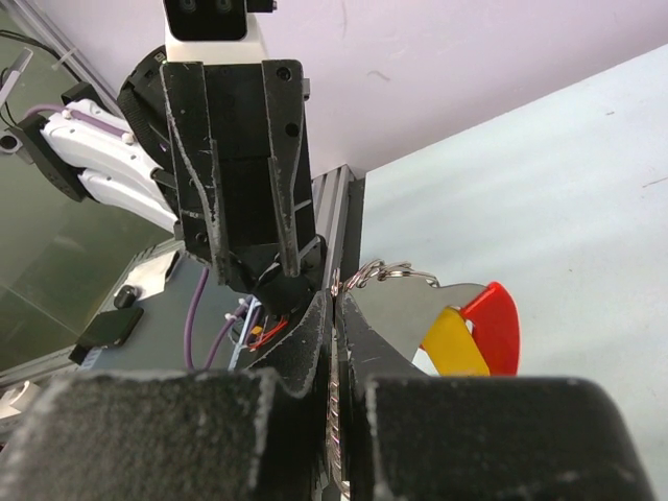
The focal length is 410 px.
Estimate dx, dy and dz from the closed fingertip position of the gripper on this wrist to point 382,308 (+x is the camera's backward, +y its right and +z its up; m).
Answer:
(-0.004, 0.018, -0.004)

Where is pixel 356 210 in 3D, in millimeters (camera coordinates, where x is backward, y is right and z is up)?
(-625, 27, 65)

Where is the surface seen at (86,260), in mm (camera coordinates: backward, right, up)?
(-1459, -911, -26)

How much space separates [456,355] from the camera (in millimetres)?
174

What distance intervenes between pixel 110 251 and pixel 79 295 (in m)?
0.202

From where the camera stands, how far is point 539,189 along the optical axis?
445mm

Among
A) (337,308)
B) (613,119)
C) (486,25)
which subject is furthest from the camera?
(486,25)

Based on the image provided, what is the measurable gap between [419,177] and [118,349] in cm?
56.2

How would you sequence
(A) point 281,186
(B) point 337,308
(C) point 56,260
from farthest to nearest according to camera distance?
1. (C) point 56,260
2. (A) point 281,186
3. (B) point 337,308

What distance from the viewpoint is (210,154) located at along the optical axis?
195 millimetres

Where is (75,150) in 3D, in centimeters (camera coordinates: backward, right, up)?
(-42.0, -27.3, 10.6)

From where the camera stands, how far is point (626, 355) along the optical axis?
0.285 meters

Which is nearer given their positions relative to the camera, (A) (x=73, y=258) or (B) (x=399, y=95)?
(B) (x=399, y=95)

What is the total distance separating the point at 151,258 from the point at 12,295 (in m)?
0.820

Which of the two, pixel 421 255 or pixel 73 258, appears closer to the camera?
pixel 421 255

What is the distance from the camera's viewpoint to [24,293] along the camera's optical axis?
137.9 cm

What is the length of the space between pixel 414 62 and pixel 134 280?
66.9cm

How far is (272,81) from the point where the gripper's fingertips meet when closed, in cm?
12.6

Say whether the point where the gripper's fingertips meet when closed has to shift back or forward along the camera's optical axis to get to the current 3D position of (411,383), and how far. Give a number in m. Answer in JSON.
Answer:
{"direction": "back", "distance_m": 0.115}

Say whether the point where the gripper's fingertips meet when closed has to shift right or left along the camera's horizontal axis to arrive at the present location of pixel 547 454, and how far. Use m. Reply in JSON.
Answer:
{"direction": "right", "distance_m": 0.017}

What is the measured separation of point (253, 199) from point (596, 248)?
304 millimetres

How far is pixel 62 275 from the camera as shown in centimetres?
143.1

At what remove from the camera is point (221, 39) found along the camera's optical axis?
221mm

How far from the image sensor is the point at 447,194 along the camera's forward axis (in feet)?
1.716

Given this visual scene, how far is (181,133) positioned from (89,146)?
10.81 inches

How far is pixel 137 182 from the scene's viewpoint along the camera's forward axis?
1.326ft

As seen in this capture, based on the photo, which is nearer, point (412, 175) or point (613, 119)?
point (613, 119)
